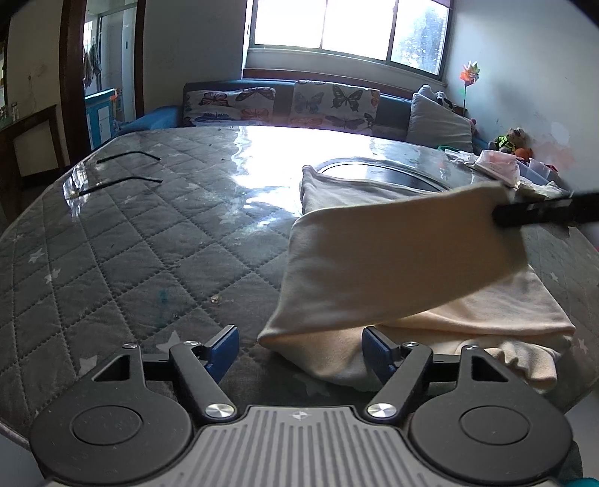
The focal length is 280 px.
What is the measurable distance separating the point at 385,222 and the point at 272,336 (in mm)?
95

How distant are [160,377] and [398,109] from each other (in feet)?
7.19

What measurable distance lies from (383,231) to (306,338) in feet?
0.26

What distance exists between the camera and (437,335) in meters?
0.18

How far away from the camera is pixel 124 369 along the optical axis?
7.5cm

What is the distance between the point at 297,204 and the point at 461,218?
20.0 centimetres

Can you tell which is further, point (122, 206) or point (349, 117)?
point (349, 117)

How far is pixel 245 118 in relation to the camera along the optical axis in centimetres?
159.8

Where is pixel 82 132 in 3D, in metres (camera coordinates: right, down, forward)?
(-1.999, -1.197, 1.730)

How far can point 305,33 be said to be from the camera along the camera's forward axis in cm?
196.8

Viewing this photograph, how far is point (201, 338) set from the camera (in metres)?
0.17

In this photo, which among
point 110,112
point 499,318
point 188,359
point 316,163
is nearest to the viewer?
point 188,359

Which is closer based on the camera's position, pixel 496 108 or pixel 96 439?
pixel 96 439

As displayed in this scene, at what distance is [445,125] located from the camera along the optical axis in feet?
5.61

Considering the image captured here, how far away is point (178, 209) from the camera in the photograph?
289 millimetres

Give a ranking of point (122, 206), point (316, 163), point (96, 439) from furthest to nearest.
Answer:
1. point (316, 163)
2. point (122, 206)
3. point (96, 439)

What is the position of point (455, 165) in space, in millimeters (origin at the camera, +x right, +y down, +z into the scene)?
(386, -247, 588)

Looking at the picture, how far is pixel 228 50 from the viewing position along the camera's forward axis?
148.6 centimetres

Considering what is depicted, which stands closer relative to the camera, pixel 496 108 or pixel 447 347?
pixel 447 347

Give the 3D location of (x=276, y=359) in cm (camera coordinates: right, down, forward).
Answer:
(-1.6, 6.0, 16.6)

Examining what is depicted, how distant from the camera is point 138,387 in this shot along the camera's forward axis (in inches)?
2.44

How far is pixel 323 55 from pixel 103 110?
2.54m

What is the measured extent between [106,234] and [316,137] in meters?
0.48
